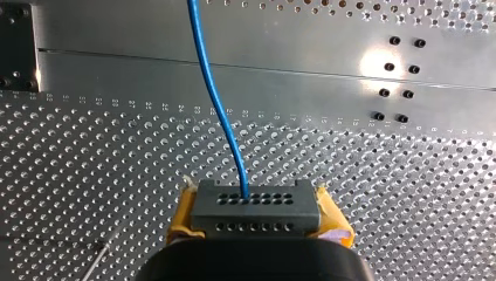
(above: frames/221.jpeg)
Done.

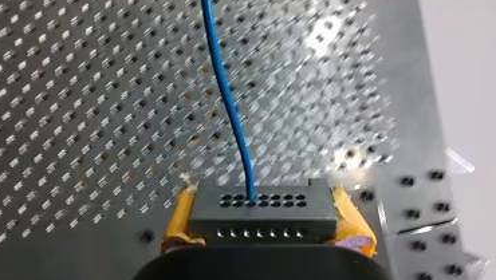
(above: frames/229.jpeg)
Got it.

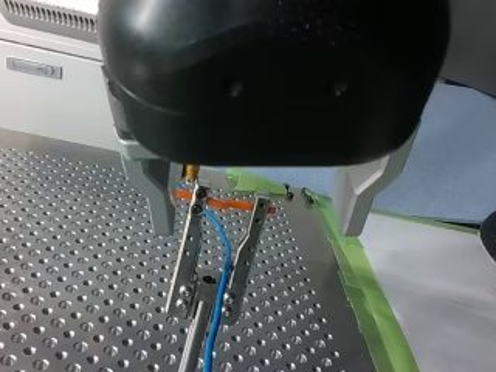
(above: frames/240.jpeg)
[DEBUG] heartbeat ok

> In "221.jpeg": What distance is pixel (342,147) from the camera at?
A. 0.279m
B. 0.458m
B
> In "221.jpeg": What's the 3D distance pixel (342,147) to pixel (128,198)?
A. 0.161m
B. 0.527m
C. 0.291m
C
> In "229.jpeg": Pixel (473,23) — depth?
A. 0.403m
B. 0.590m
A
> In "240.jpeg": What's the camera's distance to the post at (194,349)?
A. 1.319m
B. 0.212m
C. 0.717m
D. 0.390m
B
